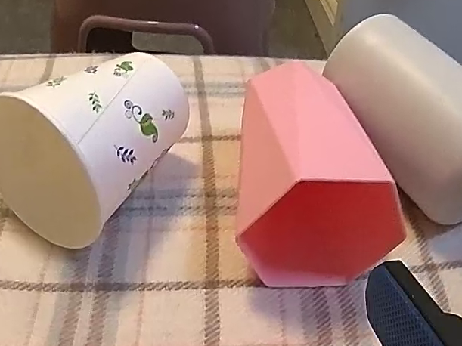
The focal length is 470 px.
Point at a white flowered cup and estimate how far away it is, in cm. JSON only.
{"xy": [67, 147], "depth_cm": 16.1}
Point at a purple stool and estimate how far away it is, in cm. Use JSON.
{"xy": [222, 7], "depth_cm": 60.9}
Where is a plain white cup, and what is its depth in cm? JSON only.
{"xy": [449, 140], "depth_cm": 17.7}
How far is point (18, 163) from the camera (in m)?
0.183
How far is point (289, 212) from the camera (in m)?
0.156
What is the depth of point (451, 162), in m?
0.176
